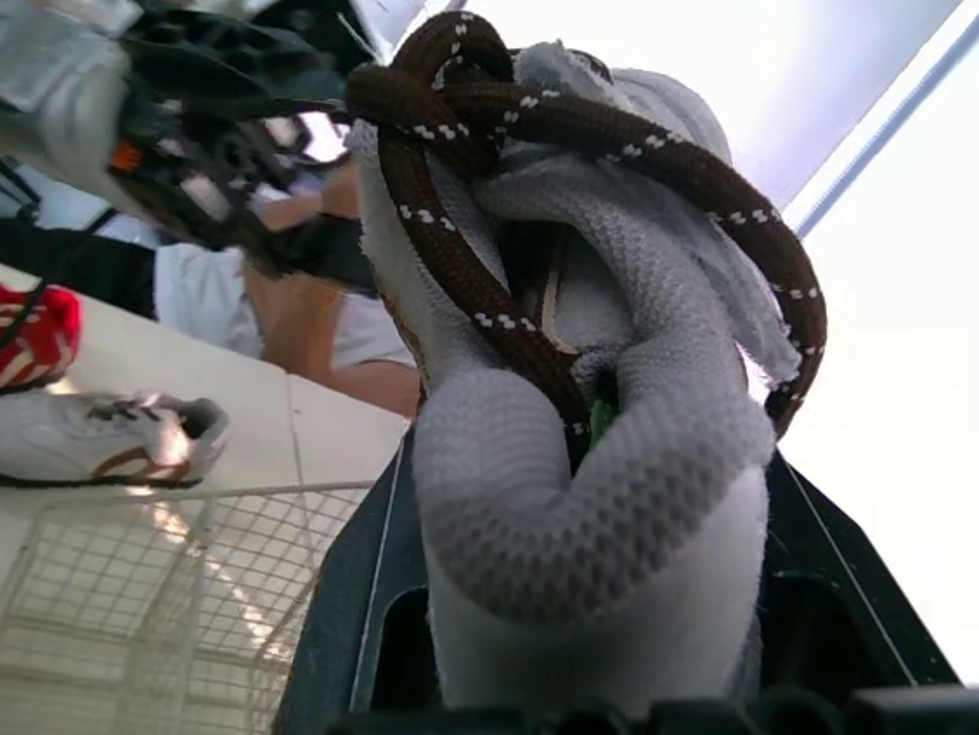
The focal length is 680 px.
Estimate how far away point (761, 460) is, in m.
0.062
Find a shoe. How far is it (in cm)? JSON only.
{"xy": [26, 439], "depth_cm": 42.0}
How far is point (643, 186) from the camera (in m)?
0.070
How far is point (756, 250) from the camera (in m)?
0.068
